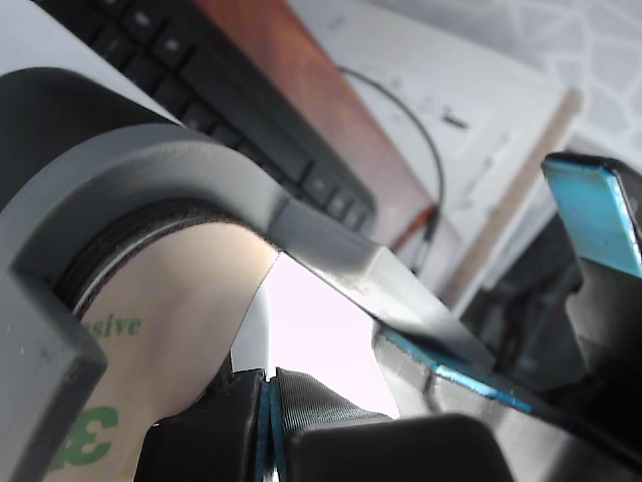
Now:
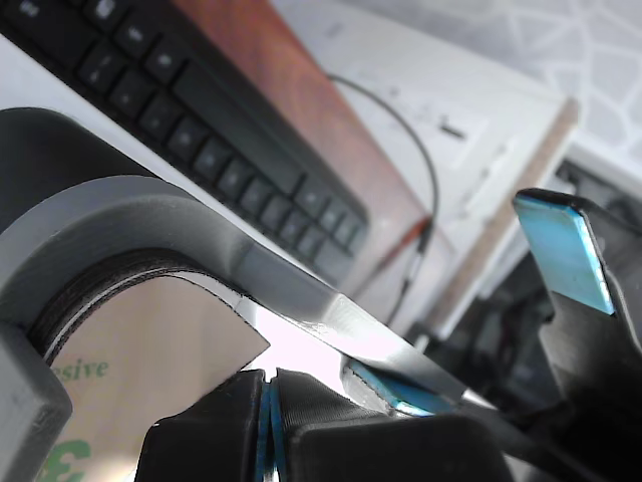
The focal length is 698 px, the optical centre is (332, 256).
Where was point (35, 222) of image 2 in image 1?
[65, 168]
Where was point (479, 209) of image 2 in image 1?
[484, 198]
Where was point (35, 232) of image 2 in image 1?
[65, 178]
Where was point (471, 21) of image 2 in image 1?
[473, 12]
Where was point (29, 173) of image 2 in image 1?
[55, 124]
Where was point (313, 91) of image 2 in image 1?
[320, 78]
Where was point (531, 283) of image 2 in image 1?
[535, 273]
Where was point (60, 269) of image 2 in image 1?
[91, 218]
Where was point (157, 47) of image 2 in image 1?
[165, 32]
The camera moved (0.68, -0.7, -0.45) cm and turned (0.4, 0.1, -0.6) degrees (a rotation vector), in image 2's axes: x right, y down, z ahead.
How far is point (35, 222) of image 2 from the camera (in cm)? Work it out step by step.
Match in image 1: (65, 168)
Lens distortion: too large to triangulate
Depth by eye ≈ 9.5 cm
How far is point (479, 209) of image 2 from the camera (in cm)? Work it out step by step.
Match in image 1: (484, 198)
Lens distortion: small
With the camera's turn undone = (484, 198) rotated by (-0.4, -0.1, 0.6) degrees = (483, 205)
Disparity in x = 483 - 479 = 4 px, too small to triangulate
Depth by eye ≈ 164.7 cm
